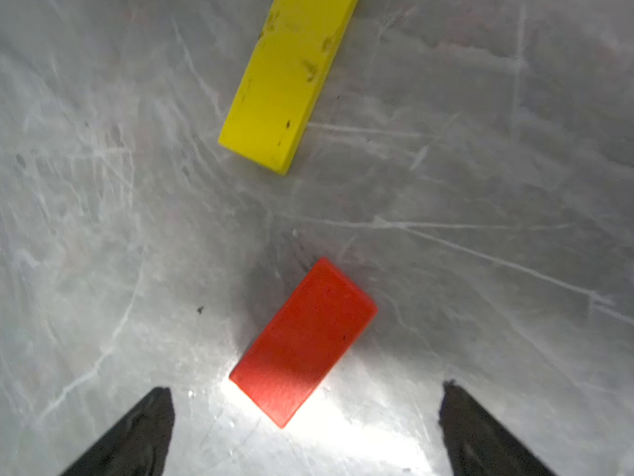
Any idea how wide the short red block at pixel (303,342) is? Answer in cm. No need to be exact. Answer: 3 centimeters
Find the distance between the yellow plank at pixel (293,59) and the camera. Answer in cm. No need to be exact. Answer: 12 centimeters
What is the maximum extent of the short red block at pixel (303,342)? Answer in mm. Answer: 59 millimeters
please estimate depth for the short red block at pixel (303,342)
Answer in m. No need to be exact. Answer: 0.12 meters
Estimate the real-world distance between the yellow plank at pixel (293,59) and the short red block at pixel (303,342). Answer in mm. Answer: 103 millimeters
